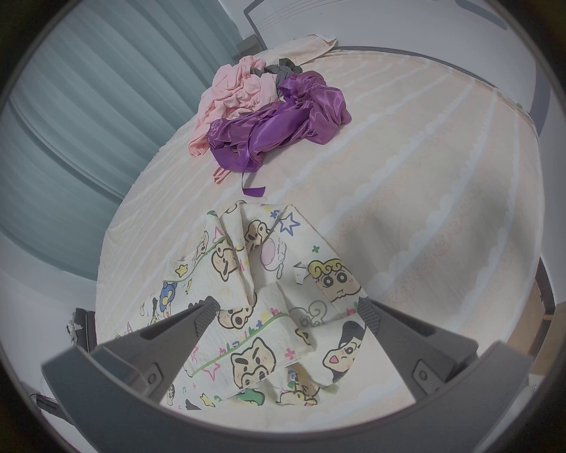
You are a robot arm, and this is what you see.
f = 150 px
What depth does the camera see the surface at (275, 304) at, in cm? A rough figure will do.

Approx. 13 centimetres.

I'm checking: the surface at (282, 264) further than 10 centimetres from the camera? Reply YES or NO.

YES.

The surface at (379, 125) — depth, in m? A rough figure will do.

Approx. 0.18 metres.

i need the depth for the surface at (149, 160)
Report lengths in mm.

Approx. 983 millimetres.

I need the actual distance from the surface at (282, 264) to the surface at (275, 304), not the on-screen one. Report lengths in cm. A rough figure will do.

Approx. 4 centimetres.

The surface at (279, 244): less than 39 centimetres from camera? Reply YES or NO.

YES.

